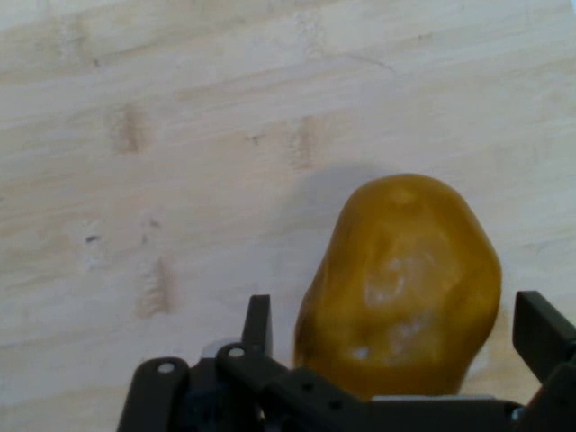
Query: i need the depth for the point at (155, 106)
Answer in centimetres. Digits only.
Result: 24.4
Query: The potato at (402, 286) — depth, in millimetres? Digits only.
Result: 169
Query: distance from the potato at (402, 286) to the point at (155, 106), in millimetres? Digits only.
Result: 140
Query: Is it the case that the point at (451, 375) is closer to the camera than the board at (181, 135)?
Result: yes
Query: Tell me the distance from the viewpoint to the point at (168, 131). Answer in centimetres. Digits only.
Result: 24.1
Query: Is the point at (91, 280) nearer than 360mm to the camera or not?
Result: yes
